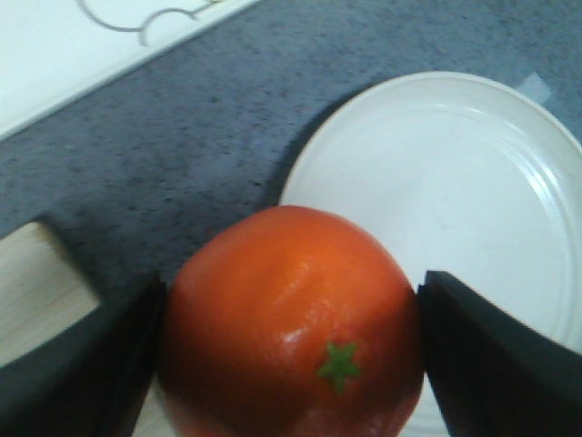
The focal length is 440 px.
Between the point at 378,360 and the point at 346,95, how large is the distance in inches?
7.30

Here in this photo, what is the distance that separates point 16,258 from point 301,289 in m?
0.144

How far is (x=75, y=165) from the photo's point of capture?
0.690 ft

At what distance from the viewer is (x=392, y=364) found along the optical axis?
95 mm

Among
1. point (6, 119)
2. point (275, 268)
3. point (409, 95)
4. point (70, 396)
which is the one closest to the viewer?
point (70, 396)

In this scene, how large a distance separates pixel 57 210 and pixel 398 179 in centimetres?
17.2

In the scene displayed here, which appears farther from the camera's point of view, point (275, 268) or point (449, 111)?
point (449, 111)

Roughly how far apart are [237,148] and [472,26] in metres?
0.174

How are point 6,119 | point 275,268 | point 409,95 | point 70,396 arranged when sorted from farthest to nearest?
point 409,95
point 6,119
point 275,268
point 70,396

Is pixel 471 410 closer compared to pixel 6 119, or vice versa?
pixel 471 410

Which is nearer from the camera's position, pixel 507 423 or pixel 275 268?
pixel 507 423

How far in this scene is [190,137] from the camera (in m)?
0.226

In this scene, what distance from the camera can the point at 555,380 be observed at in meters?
0.066

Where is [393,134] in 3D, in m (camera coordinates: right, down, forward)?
(0.056, -0.035, 0.247)

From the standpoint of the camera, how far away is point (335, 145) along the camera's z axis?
226mm

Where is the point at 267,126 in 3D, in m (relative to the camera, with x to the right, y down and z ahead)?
(-0.013, -0.039, 0.238)

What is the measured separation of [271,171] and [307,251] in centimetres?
13.6

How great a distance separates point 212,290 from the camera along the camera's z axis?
0.098 meters

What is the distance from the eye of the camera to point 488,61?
11.19 inches

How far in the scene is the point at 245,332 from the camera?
9.0 centimetres

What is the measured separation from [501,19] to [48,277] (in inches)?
11.79

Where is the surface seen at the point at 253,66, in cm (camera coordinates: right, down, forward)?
(-2.1, -7.2, 24.3)

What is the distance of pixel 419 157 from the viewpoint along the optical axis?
25.3 centimetres
